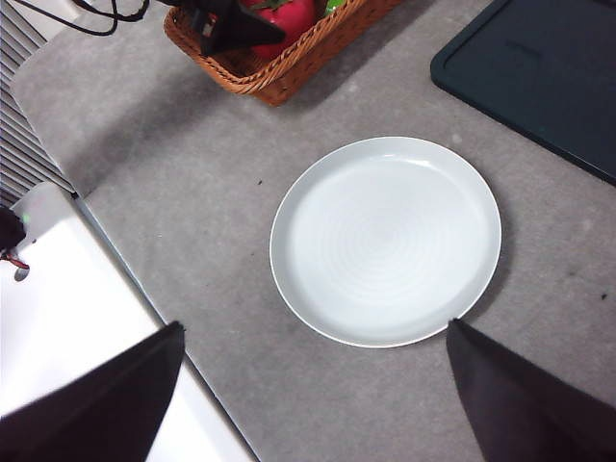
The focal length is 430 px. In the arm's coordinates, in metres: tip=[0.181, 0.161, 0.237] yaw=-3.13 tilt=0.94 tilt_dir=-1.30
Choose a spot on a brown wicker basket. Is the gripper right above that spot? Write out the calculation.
Brown wicker basket: at (285, 77)
Going straight down, the gripper lands at: (414, 423)
Offset right in the image ≈ -0.086 m
Offset up in the image ≈ 0.310 m
Image right, in the arm's axes = (cos(yaw), sin(yaw)) = (cos(-3.13), sin(-3.13)) = (-1.000, -0.012)
Image up, in the arm's axes = (-sin(yaw), cos(yaw)) = (0.012, -1.000)
Move = offset right × image right + offset up × image up = -0.086 × (-1.000, -0.012) + 0.310 × (0.012, -1.000) = (0.090, -0.309) m
Target = tip + move = (0.181, 0.161) + (0.090, -0.309) = (0.271, -0.148) m
Length of the move = √(0.090² + (-0.309)²) = 0.322 m
Lined up (within 0.02 m)? 0.322 ≥ 0.02, so no
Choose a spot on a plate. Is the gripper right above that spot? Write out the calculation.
Plate: at (386, 236)
Going straight down, the gripper lands at: (414, 423)
Offset right in the image ≈ -0.006 m
Offset up in the image ≈ 0.141 m
Image right, in the arm's axes = (cos(yaw), sin(yaw)) = (cos(-3.13), sin(-3.13)) = (-1.000, -0.012)
Image up, in the arm's axes = (-sin(yaw), cos(yaw)) = (0.012, -1.000)
Move = offset right × image right + offset up × image up = -0.006 × (-1.000, -0.012) + 0.141 × (0.012, -1.000) = (0.008, -0.141) m
Target = tip + move = (0.181, 0.161) + (0.008, -0.141) = (0.189, 0.020) m
Length of the move = √(0.008² + (-0.141)²) = 0.141 m
Lined up (within 0.02 m)? 0.141 ≥ 0.02, so no
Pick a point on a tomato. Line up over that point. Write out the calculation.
Tomato: at (292, 14)
Going straight down, the gripper lands at: (414, 423)
Offset right in the image ≈ -0.072 m
Offset up in the image ≈ 0.368 m
Image right, in the arm's axes = (cos(yaw), sin(yaw)) = (cos(-3.13), sin(-3.13)) = (-1.000, -0.012)
Image up, in the arm's axes = (-sin(yaw), cos(yaw)) = (0.012, -1.000)
Move = offset right × image right + offset up × image up = -0.072 × (-1.000, -0.012) + 0.368 × (0.012, -1.000) = (0.076, -0.367) m
Target = tip + move = (0.181, 0.161) + (0.076, -0.367) = (0.257, -0.206) m
Length of the move = √(0.076² + (-0.367)²) = 0.375 m
Lined up before the move (within 0.02 m)? 0.375 ≥ 0.02, so no
